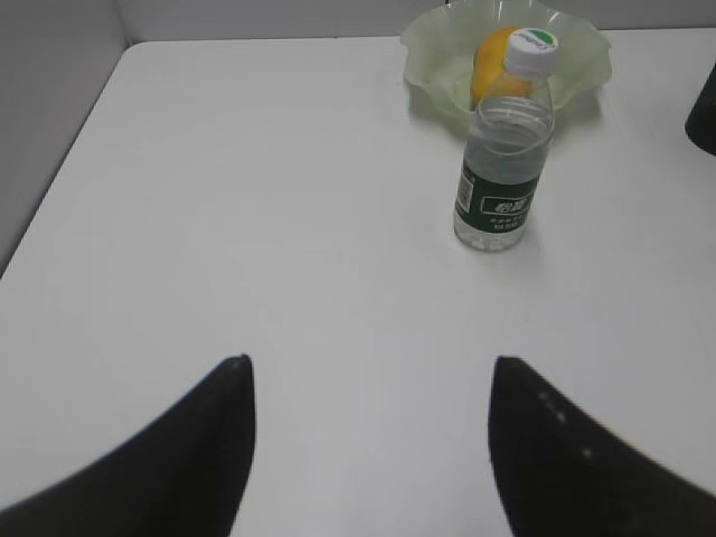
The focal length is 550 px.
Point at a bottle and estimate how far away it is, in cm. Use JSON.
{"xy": [512, 122], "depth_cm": 36.2}
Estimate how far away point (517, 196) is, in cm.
39.8
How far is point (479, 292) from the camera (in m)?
0.420
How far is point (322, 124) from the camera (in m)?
0.568
